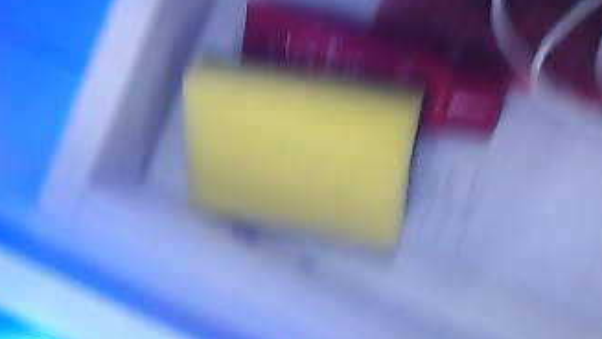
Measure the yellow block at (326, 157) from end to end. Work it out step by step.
Physical size ≈ 9.9 cm
Edge pixels: (186, 137), (408, 170)
Apparent size = √((408 − 186)² + (170 − 137)²) = 224 px
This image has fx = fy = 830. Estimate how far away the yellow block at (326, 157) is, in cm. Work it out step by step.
Distance = focal length × physical size ÷ apparent size = 830 × 9.9 ÷ 224 = 36.7 cm
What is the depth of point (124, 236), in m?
0.362
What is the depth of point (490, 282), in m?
0.389
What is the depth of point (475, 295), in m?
0.391
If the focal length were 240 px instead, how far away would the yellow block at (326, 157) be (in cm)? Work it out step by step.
Distance = focal length × physical size ÷ apparent size = 240 × 9.9 ÷ 224 = 10.6 cm
